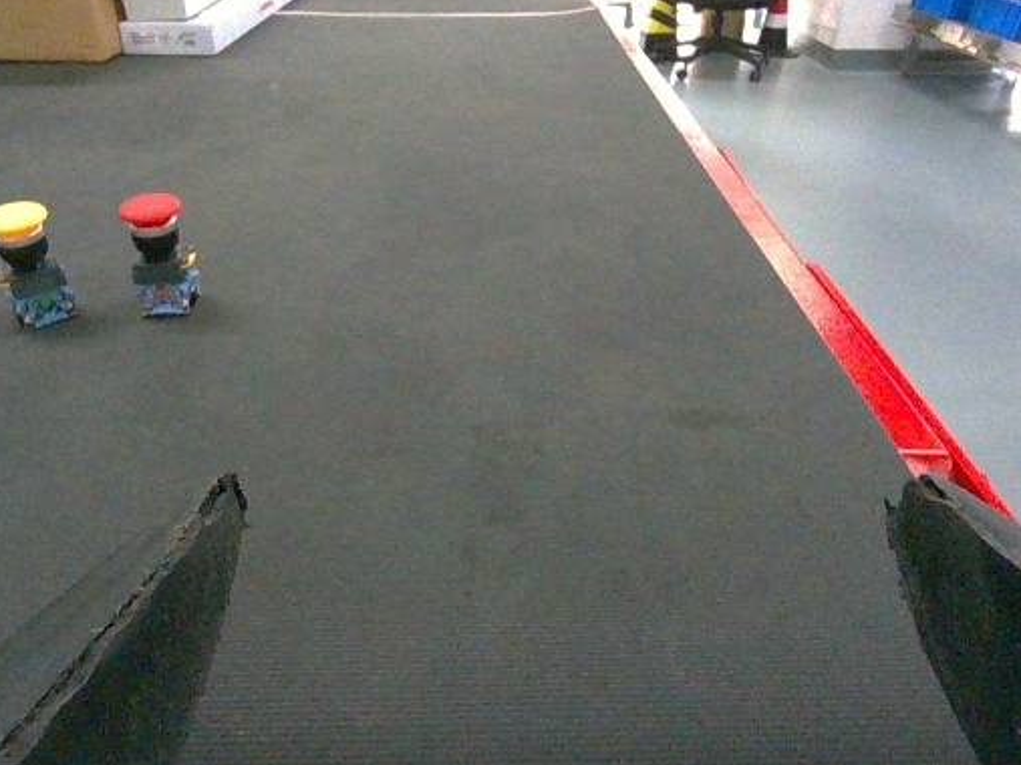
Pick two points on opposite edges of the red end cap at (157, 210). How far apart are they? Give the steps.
Real span ≈ 3.8 cm
Opposite edges: (119, 210), (180, 210)
Span in pixels = 180 - 119 = 61 px
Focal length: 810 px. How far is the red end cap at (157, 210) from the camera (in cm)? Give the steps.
Distance = focal length × real span / span in pixels = 810 × 3.8 / 61 = 50.5 cm
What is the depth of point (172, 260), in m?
0.535
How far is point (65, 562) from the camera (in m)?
0.370
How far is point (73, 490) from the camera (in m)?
0.410
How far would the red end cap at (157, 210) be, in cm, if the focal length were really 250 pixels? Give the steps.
Distance = focal length × real span / span in pixels = 250 × 3.8 / 61 = 15.6 cm
